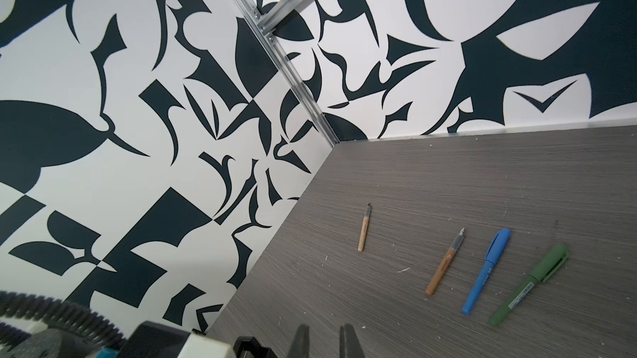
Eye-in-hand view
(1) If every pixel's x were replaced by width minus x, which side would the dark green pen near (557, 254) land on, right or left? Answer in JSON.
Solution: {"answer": "left"}
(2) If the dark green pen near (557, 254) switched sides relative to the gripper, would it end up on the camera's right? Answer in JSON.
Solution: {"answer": "no"}
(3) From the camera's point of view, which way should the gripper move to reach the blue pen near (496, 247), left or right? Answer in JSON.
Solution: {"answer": "right"}
